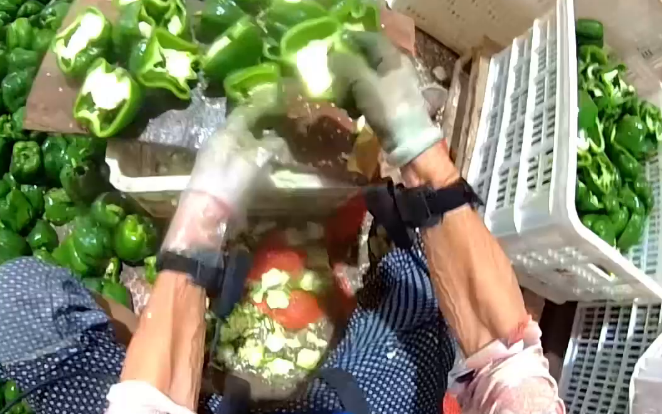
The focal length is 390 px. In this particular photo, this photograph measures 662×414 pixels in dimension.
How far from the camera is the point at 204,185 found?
0.334m

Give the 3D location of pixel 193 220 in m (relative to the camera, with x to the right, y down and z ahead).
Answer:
(-0.118, 0.011, 0.318)

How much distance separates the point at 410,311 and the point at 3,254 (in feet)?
2.210

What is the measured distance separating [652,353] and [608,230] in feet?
0.735

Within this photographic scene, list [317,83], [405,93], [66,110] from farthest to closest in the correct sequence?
1. [66,110]
2. [317,83]
3. [405,93]

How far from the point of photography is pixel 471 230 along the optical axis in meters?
0.309

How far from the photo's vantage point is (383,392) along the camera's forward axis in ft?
1.374

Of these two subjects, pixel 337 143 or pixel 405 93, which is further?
pixel 337 143

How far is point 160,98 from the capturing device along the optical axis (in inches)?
16.53

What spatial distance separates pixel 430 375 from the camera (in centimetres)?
44.4

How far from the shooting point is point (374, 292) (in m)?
0.542

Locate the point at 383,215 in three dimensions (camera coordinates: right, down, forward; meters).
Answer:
(0.051, 0.008, 0.374)

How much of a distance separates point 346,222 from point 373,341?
0.295m

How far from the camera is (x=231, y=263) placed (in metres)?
0.363

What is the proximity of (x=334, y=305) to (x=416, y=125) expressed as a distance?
480 mm

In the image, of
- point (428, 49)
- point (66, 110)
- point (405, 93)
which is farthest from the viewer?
point (428, 49)

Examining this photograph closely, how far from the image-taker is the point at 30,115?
38.7cm

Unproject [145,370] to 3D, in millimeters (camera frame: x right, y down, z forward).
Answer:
(-148, 129, 263)

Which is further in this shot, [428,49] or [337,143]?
[428,49]

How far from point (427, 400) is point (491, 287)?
216 millimetres

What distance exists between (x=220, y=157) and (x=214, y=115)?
0.117 m

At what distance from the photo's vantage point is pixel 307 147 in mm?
461
